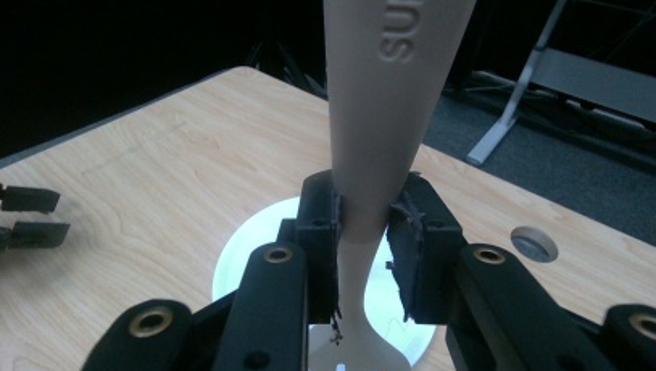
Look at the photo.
Is the round grommet @ (x=534, y=244) in front of the spot at pixel (x=41, y=295), as seen from the camera?
1. No 2. Yes
1
How far back from the lens is the spot at pixel (x=187, y=113)?
1. 0.776 m 2. 0.368 m 3. 0.534 m 4. 1.127 m
3
How far away from the viewer does the spot at pixel (x=24, y=241) sit?
1. 0.300 m 2. 0.137 m 3. 0.658 m
1
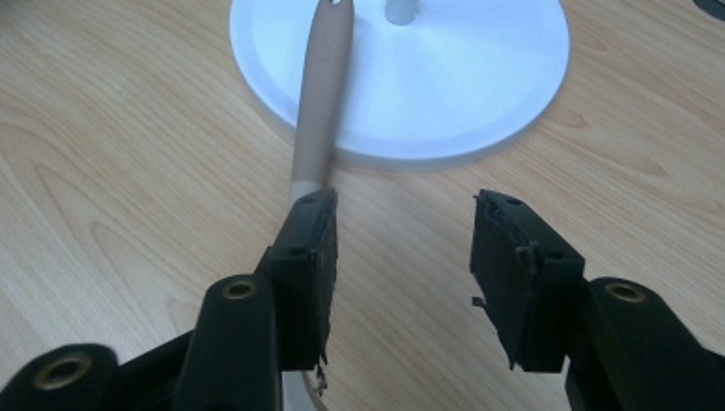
Is the spot at pixel (x=383, y=55) in front of the handle @ (x=320, y=94), as seen from the camera?
1. Yes 2. No
2
How far back from the lens is the spot at pixel (x=217, y=73)?
1. 0.119 m 2. 0.244 m
2
How far away from the viewer does the spot at pixel (x=570, y=281) sit?
1. 0.008 m 2. 0.034 m 3. 0.072 m 4. 0.016 m
3
